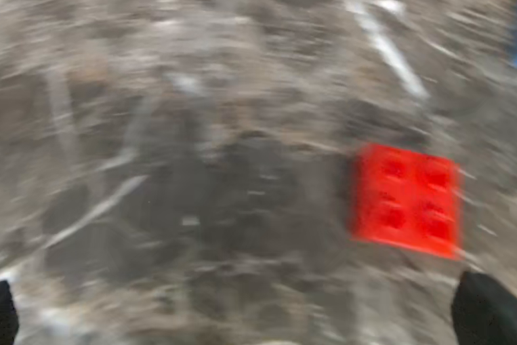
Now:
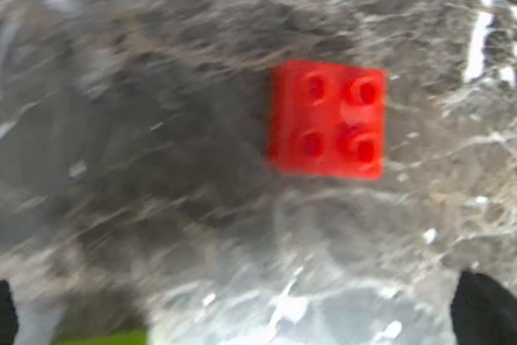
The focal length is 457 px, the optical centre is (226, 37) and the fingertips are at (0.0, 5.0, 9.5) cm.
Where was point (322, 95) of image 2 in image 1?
[400, 175]
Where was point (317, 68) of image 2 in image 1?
[395, 152]
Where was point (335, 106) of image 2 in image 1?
[411, 186]
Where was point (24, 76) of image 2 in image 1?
[155, 139]
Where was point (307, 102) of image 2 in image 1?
[386, 179]
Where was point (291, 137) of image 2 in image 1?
[371, 210]
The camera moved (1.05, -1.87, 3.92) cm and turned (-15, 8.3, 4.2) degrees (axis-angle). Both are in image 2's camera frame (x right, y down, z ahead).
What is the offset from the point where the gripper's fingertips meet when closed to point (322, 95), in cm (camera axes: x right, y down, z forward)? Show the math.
In image 1: (400, 175)
Lens distortion: small, but non-square pixels can throw off triangulation
Depth ~ 13.9 cm
Right of the camera = (x - centre x) * depth / focal length = (322 - 226) * 13.9 / 457 = 2.9 cm
Down from the camera = (y - centre y) * depth / focal length = (95 - 37) * 13.9 / 457 = 1.8 cm
Offset = (right, down, depth) - fingertips = (2.9, 1.8, 13.9) - (0.0, 5.0, 9.5) = (2.9, -3.2, 4.4) cm
Between the fingers? no
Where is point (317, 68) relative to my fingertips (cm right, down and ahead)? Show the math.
In image 1: (395, 152)
Lens distortion: small, but non-square pixels can throw off triangulation
Depth ~ 14.2 cm
Right of the camera = (x - centre x) * depth / focal length = (317 - 226) * 14.2 / 457 = 2.8 cm
Down from the camera = (y - centre y) * depth / focal length = (68 - 37) * 14.2 / 457 = 1.0 cm
Offset = (right, down, depth) - fingertips = (2.8, 1.0, 14.2) - (0.0, 5.0, 9.5) = (2.8, -4.0, 4.7) cm
Between the fingers? no
